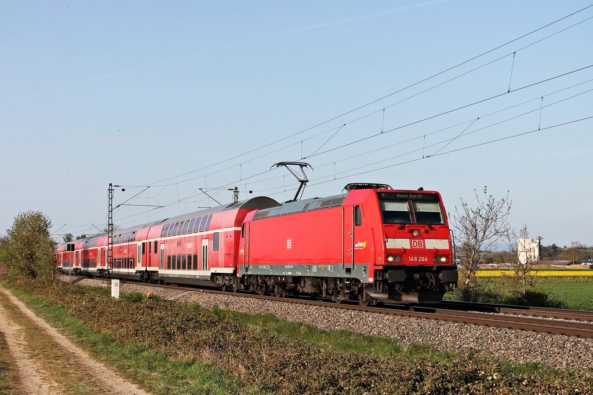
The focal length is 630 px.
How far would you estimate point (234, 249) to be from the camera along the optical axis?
31.3 metres

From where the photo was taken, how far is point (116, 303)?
2204cm

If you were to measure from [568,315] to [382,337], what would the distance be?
639cm

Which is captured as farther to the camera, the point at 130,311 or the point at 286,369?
the point at 130,311

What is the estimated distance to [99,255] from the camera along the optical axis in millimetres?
61889

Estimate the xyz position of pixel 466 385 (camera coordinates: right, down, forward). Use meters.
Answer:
(2.03, 2.25, 7.45)

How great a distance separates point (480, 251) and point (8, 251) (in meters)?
48.0

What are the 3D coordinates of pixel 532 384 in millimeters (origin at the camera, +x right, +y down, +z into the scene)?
(2716, 2160, 7172)

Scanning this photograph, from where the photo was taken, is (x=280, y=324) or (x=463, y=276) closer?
(x=280, y=324)

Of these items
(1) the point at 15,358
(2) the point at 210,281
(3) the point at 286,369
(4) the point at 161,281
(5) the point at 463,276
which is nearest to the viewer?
(3) the point at 286,369

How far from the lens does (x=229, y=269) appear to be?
31769 millimetres

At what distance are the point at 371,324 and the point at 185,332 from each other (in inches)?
207

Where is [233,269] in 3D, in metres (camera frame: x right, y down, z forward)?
(-3.12, 3.58, 31.36)

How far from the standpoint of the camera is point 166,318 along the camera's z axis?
1629cm

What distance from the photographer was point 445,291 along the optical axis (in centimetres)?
2033

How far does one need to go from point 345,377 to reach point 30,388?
19.0 ft

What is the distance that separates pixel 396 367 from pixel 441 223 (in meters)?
12.6

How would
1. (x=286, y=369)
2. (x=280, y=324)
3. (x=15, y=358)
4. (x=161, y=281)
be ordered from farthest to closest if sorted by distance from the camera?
(x=161, y=281)
(x=280, y=324)
(x=15, y=358)
(x=286, y=369)

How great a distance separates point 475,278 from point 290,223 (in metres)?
9.61

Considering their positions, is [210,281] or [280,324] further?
[210,281]

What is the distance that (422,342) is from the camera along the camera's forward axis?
1427cm

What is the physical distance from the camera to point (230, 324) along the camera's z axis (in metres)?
15.9

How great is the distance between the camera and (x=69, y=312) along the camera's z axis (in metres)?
24.1
